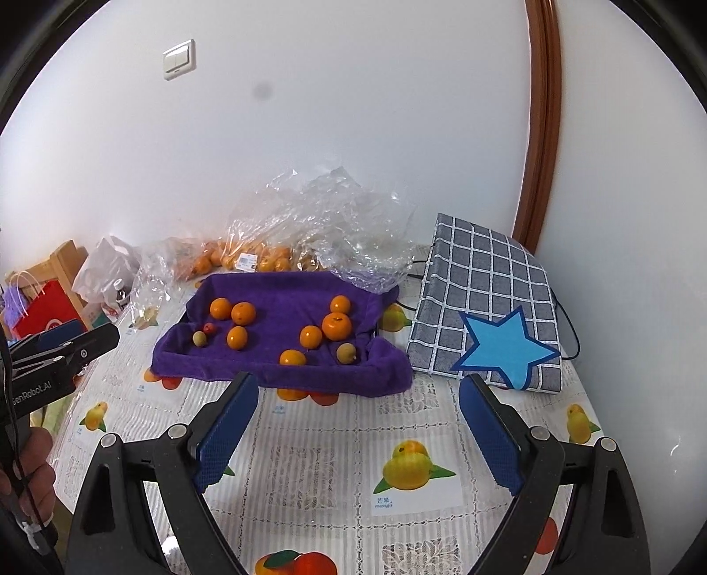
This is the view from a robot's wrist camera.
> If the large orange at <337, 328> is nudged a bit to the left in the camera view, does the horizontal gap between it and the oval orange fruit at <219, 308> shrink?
yes
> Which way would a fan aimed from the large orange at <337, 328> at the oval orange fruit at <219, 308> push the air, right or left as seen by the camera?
left
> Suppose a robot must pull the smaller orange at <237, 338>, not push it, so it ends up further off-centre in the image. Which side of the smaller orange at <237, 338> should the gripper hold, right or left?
left
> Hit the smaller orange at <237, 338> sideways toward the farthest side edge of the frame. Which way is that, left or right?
right
